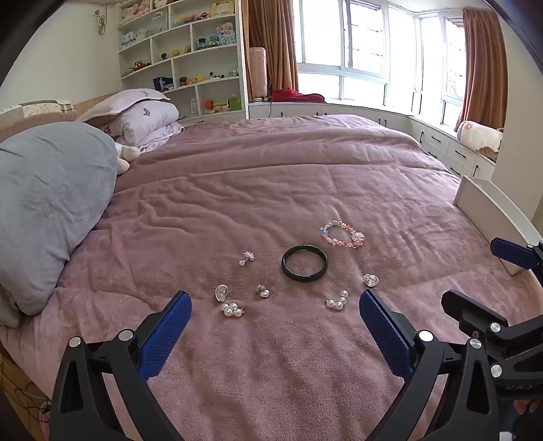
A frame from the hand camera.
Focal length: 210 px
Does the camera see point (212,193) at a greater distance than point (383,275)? Yes
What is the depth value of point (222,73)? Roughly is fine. ~130 centimeters
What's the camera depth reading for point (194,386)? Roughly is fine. ~17 centimeters
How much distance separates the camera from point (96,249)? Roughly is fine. ~38 centimeters
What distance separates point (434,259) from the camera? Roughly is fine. ~31 centimeters
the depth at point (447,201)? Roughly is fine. ~45 centimeters
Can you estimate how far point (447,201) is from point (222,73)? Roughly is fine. ~177 centimeters
